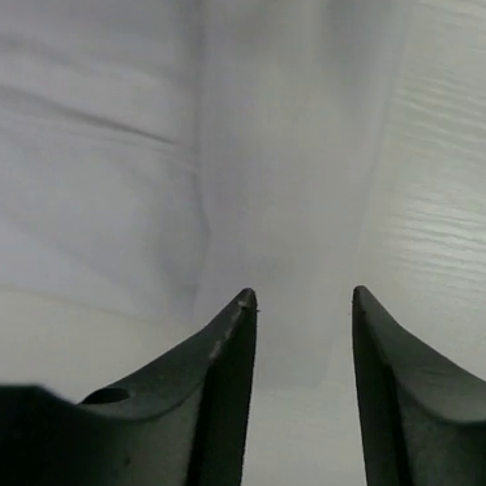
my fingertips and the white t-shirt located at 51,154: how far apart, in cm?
15.0 centimetres

